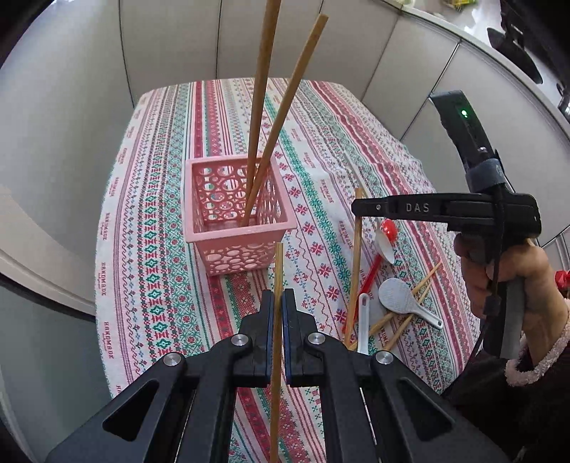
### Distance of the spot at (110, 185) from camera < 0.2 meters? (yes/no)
No.

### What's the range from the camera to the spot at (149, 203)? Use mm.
Its depth is about 249 millimeters.

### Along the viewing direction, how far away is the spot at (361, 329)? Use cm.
About 22.4 centimeters from the camera.

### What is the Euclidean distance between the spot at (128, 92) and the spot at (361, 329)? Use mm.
Just about 1132 millimeters.

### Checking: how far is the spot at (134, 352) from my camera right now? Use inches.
Estimated at 6.8 inches.

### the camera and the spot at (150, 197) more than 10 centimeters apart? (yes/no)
Yes.

